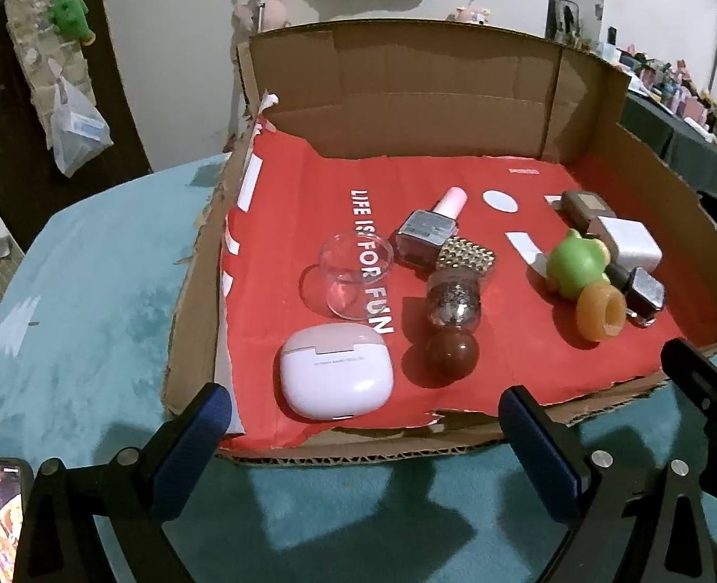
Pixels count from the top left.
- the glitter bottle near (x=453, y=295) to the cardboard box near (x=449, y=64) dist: 8.3 in.
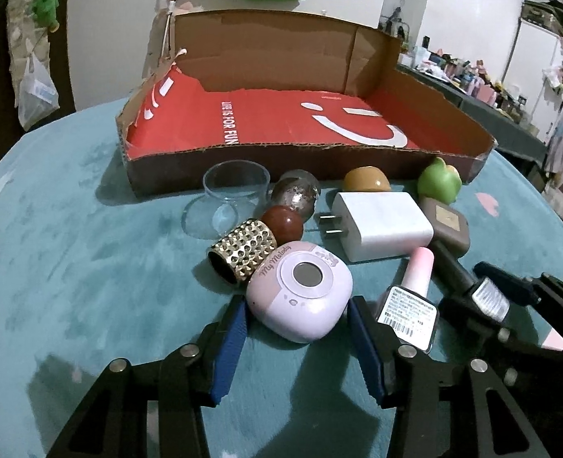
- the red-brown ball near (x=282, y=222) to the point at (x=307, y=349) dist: 2.7 in.
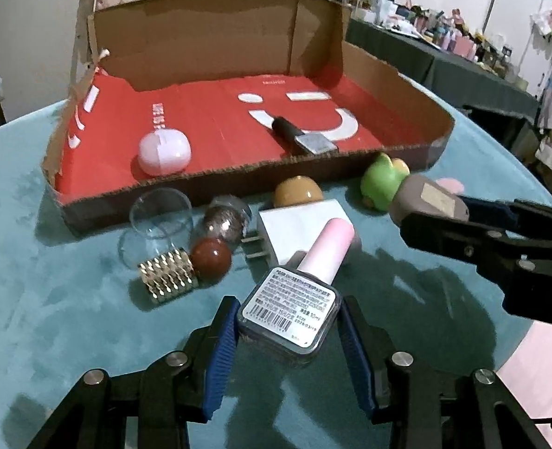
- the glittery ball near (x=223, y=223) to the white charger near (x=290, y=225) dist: 1.7 in.
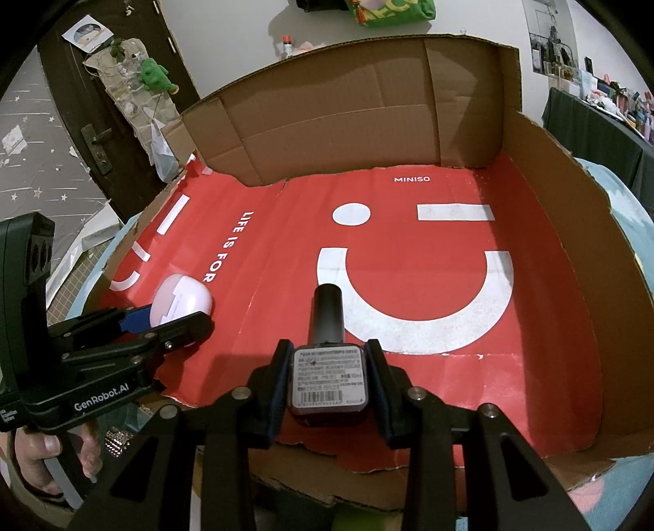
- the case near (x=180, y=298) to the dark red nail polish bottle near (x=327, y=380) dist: 4.9 in.
